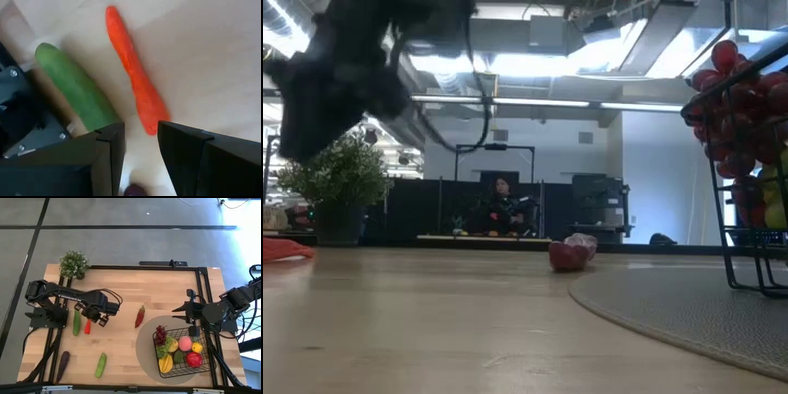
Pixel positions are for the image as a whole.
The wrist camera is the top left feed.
Range to the orange carrot @ (135, 82)? Measure in inches. Round it. Estimated at 8 inches.
Is the point at (38, 128) farther from the camera than the point at (123, 43)? yes
How far is the green cucumber @ (75, 89) from me, looking through this camera? Measure in inches. Round it. Its depth is about 8 inches.
Where along the depth axis is the point at (130, 79), counting from the camera? Measure in inches. Round it. Maybe 8 inches.
What's the z-distance of the point at (111, 36) from the camera? Measure in inches. Round it. Roughly 7 inches from the viewpoint.
Need depth of the point at (195, 115) from the camera. Measure in inches. Round it. Looks like 8 inches.
